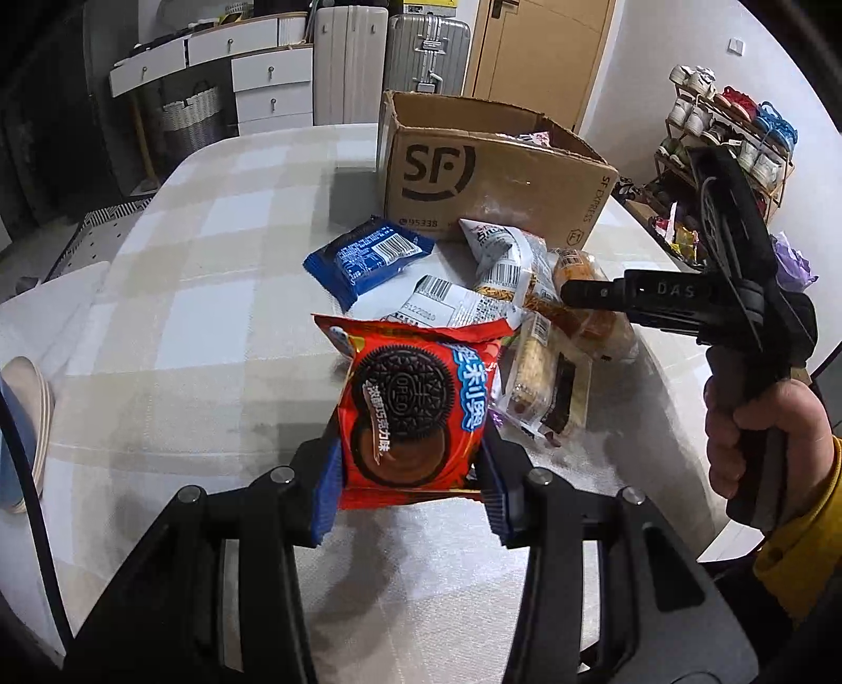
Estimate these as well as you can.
Question: With fake shallow focus locked on the nearest part of the scene, which of the red packet at (413, 404) or the blue packet at (372, 252) would look softer?
Answer: the blue packet

Question: Of the blue packet at (372, 252) and the red packet at (413, 404), is the red packet at (413, 404) the one that isn't nearer the camera?
Answer: no

